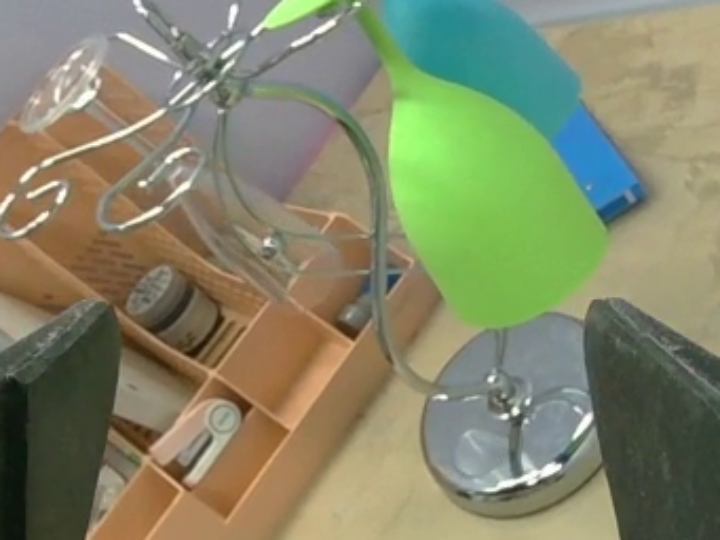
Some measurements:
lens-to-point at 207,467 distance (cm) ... 67.7
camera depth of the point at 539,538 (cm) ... 55.2
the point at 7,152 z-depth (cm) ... 82.5
